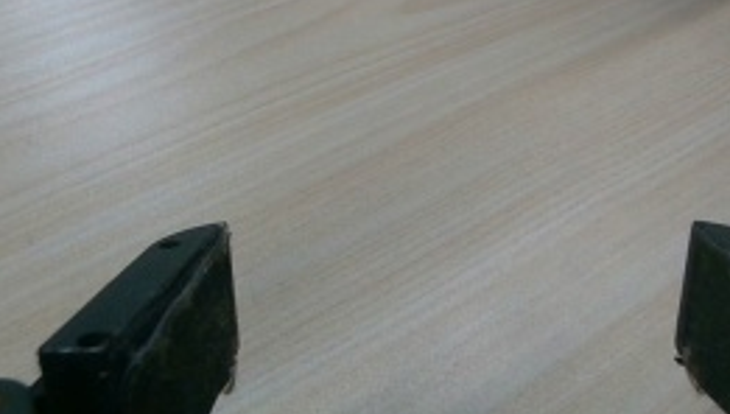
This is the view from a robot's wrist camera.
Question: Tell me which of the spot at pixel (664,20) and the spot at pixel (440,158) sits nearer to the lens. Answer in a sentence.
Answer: It's the spot at pixel (440,158).

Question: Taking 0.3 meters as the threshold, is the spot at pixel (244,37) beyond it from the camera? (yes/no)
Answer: no

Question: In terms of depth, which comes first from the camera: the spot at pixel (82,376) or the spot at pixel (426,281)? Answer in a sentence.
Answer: The spot at pixel (82,376) is closer.

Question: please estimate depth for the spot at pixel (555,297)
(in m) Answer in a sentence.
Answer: The camera is 0.143 meters from the spot at pixel (555,297).

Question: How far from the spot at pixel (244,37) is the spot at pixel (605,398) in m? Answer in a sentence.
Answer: It's about 0.157 meters.

